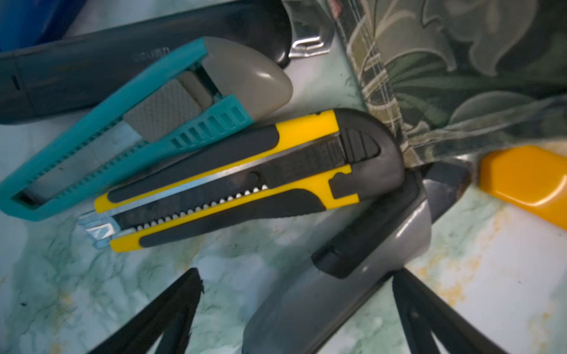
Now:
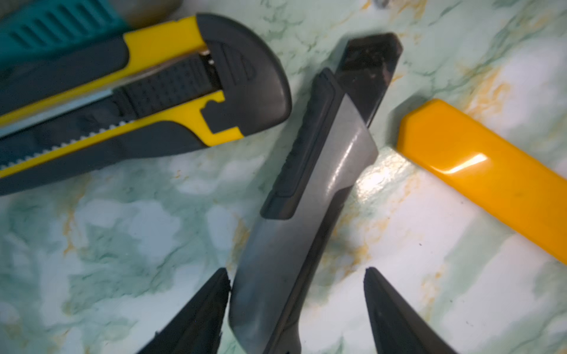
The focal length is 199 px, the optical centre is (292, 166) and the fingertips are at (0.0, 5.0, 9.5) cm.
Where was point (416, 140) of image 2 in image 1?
[502, 180]
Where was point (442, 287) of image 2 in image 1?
[553, 329]
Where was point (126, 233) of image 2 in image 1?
[229, 285]
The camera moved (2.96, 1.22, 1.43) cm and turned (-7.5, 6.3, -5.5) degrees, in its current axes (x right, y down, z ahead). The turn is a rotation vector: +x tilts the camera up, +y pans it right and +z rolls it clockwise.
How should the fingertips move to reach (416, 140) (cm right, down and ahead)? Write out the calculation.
Same point in image 1: (502, 180)
Lens distortion: small
Corrected for the turn = (502, 180) rotated by (7.5, -6.3, 5.5) degrees = (459, 171)
Shift in x = 459 − 416 = 43 px
Pixels from centre = 459 − 292 = 167 px
Depth = (focal length × move right − pixels from centre × move ahead) / shift = (199 × 2.96 − 167 × 1.43) / 43 = (589.04 − 238.81) / 43 = 350.23 / 43 = 8.1 cm
Right of the camera = (x − centre x) × depth / focal length = (416 − 292) × 8.1 / 199 = 5.0 cm
Down from the camera = (y − centre y) × depth / focal length = (140 − 166) × 8.1 / 199 = -1.1 cm
From the fingertips = (right, down, depth) − fingertips = (5.0, -1.1, 8.1) − (0.0, 5.0, 9.5) = (5.0, -6.1, -1.4) cm
Between the fingers? no
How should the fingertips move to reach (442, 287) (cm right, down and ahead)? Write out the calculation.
Same point in image 1: (553, 329)
Lens distortion: small
Corrected for the turn = (553, 329) rotated by (7.5, -6.3, 5.5) degrees = (470, 293)
Shift in x = 470 − 442 = 28 px
Pixels from centre = 470 − 292 = 178 px
Depth = (focal length × move right − pixels from centre × move ahead) / shift = (199 × 2.96 − 178 × 1.43) / 28 = (589.04 − 254.54) / 28 = 334.5 / 28 = 11.9 cm
Right of the camera ≈ 9.0 cm
Down from the camera ≈ 6.8 cm
From the fingertips = (right, down, depth) − fingertips = (9.0, 6.8, 11.9) − (0.0, 5.0, 9.5) = (9.0, 1.8, 2.4) cm
Between the fingers? no
